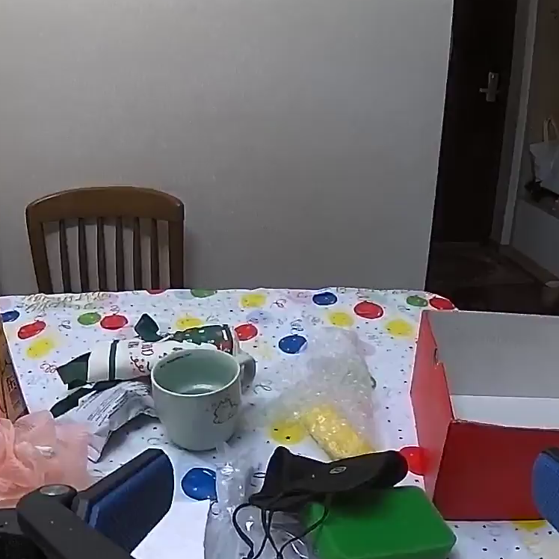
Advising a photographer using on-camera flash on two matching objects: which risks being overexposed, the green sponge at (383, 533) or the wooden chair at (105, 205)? the green sponge
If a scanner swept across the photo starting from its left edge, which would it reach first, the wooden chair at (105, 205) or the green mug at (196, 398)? the wooden chair
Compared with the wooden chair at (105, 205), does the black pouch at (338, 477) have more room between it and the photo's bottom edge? no
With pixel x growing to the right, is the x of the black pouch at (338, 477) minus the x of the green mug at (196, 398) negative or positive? positive
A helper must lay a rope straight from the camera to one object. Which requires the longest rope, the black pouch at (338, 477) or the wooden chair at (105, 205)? the wooden chair
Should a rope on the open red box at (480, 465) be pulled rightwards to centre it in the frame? no
